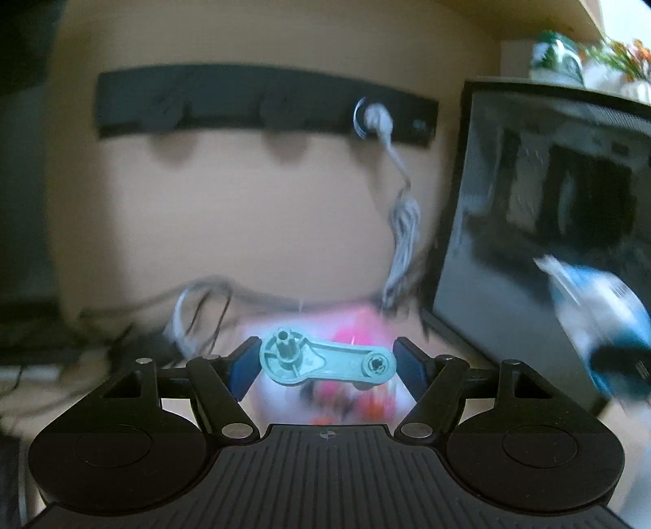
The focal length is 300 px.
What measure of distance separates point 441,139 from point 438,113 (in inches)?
1.86

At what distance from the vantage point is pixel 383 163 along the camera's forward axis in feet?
1.501

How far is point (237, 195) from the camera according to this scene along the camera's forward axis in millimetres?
390

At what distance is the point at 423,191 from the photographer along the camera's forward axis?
50.4 cm

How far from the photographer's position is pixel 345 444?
0.057m

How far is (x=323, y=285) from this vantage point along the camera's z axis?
50.3 cm

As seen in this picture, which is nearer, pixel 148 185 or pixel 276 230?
pixel 148 185

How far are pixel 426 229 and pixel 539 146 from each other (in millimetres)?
260

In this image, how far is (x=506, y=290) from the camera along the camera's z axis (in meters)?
0.389

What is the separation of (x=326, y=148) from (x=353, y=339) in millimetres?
267

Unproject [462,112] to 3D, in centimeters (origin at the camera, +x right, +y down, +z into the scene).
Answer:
(21.4, -24.5, 40.7)

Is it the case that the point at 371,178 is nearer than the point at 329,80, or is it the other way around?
the point at 329,80

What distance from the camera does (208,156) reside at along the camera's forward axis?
0.352 meters

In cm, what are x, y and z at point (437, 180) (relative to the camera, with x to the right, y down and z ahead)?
(19.6, -15.4, 50.6)

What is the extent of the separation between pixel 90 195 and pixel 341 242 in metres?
0.383

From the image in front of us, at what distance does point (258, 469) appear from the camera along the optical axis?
0.158 feet

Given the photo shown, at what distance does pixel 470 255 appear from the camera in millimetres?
446

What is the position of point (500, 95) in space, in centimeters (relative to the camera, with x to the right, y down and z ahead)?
(24.8, -24.6, 33.5)

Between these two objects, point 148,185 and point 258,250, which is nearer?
point 148,185

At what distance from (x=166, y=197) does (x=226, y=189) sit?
83mm

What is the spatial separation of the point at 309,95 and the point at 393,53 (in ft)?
0.543
